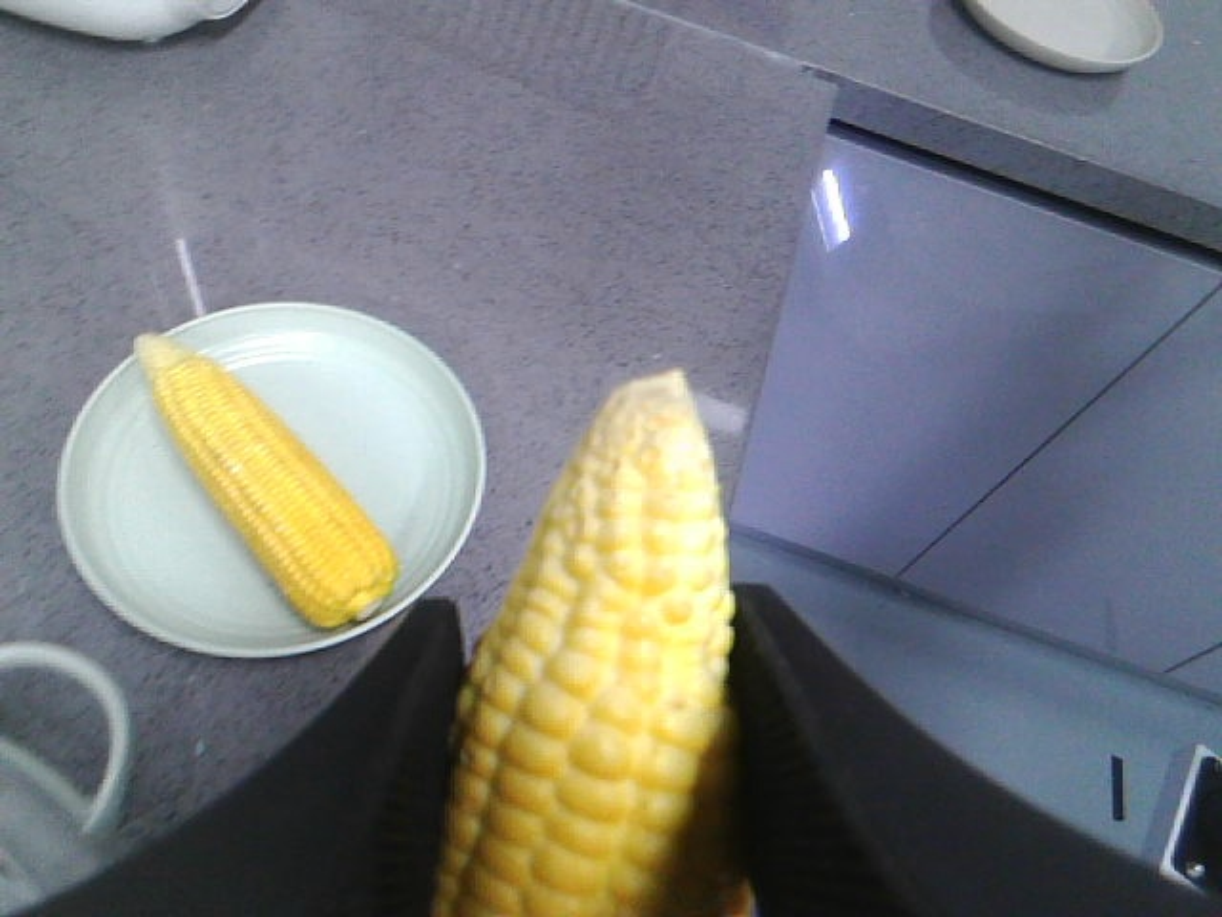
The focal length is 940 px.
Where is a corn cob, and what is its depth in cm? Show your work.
Position in the image: (316, 543)
Edges: (217, 505), (296, 440)
Size in pixels = √((296 - 217)² + (505 - 440)²) = 102 px
Real size ≈ 4.5 cm
Depth = focal length · real size / size in pixels = 940 · 4.5 / 102 = 41.5 cm
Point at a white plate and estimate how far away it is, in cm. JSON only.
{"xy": [1083, 37], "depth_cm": 88.6}
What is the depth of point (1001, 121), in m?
0.794
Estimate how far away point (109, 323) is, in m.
0.520
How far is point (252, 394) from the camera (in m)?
0.462
